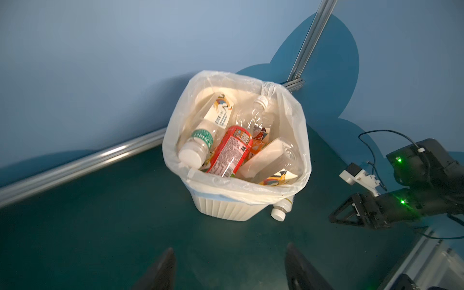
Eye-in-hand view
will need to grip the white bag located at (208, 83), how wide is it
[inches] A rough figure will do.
10 in
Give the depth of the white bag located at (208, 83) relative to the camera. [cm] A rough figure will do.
35 cm
